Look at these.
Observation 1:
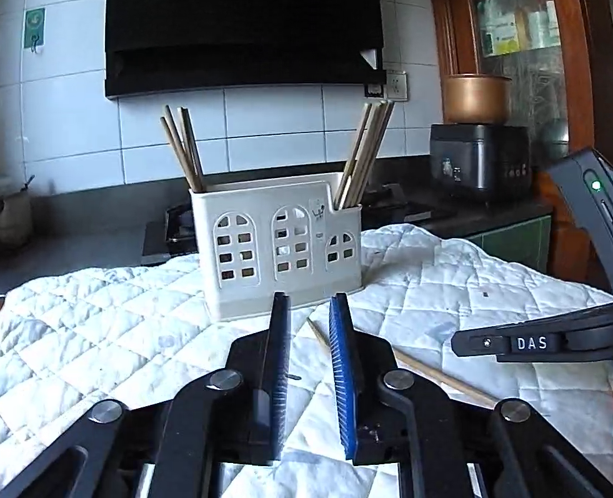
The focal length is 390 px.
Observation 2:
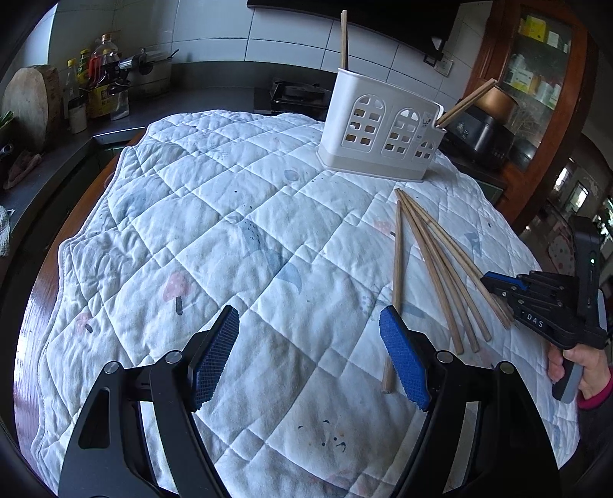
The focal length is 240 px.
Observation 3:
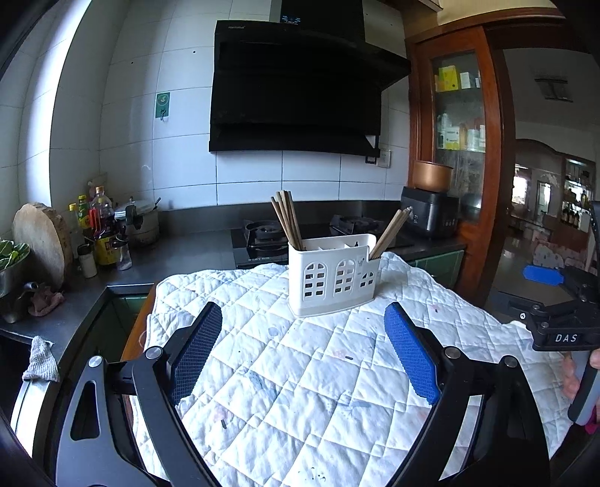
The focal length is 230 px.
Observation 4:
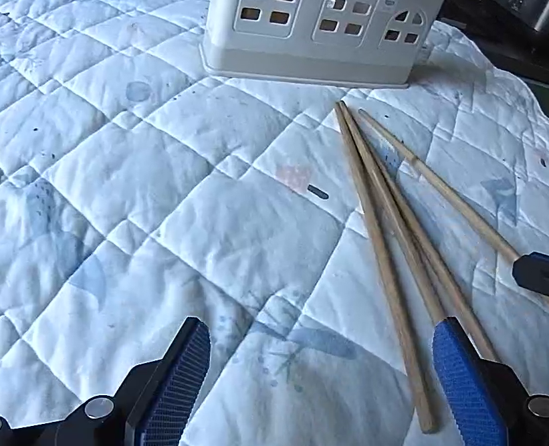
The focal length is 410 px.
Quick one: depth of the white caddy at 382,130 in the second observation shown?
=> Roughly 28.9 cm
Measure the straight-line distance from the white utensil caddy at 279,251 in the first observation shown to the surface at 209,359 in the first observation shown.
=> Roughly 14.4 cm
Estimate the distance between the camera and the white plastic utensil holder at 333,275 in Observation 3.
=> Roughly 43.9 cm
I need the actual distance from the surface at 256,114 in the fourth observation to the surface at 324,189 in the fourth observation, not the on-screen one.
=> Roughly 8.0 cm
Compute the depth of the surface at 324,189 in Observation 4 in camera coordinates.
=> Roughly 24.2 cm
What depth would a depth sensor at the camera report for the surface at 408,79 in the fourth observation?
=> Roughly 38.5 cm
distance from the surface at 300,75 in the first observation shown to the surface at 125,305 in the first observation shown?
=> Roughly 92.1 cm
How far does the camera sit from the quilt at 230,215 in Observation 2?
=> Roughly 22.3 cm
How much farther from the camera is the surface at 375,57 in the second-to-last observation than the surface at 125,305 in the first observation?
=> 28.7 cm
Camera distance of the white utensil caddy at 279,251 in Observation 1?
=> Roughly 42.6 cm
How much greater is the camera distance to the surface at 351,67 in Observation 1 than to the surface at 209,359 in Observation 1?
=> Roughly 82.5 cm
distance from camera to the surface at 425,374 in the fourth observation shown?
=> Roughly 17.0 cm
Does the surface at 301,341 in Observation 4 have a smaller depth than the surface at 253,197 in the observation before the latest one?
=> Yes
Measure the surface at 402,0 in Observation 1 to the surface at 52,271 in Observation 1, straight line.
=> Roughly 146.6 cm
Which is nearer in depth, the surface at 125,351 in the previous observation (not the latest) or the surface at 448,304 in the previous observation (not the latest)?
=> The surface at 125,351 in the previous observation (not the latest)
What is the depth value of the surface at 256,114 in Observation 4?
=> Roughly 28.0 cm
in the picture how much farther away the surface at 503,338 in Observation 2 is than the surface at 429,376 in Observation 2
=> Roughly 11.5 cm
